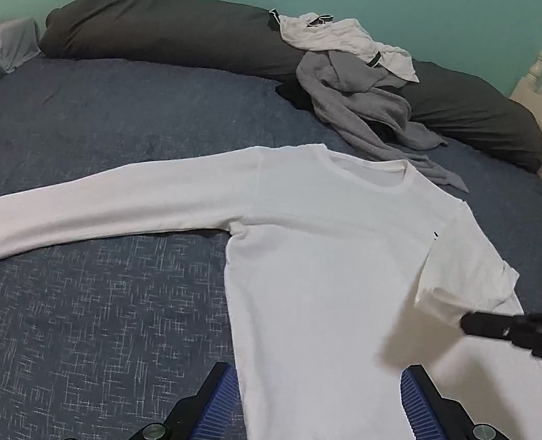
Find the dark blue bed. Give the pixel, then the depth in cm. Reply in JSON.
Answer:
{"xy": [58, 302], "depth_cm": 24.6}

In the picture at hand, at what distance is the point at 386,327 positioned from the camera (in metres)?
0.321

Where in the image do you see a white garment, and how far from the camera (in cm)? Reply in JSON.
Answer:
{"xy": [342, 35], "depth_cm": 81.4}

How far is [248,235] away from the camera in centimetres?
35.6

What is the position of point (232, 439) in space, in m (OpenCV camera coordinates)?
(-0.037, 0.170, 0.206)

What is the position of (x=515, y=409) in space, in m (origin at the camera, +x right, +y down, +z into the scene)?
(0.314, 0.236, 0.264)

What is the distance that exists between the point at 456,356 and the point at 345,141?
50.0 cm

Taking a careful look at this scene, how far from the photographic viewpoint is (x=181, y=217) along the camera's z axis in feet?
1.146

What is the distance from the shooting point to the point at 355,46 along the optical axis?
0.796 m

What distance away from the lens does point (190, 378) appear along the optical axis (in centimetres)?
23.7

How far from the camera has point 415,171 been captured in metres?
0.602

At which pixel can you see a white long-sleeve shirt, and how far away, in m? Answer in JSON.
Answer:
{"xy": [333, 261], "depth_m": 0.370}

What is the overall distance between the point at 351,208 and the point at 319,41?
577 mm

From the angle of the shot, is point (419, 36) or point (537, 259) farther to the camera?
point (419, 36)

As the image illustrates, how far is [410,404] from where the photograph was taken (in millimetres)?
84

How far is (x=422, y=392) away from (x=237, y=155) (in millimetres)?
444

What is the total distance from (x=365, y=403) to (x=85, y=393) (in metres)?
0.252

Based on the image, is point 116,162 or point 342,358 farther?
point 116,162

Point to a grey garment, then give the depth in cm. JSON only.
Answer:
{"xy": [364, 101], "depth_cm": 73.5}

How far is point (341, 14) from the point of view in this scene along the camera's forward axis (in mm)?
973

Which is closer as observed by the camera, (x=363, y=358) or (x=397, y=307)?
(x=363, y=358)
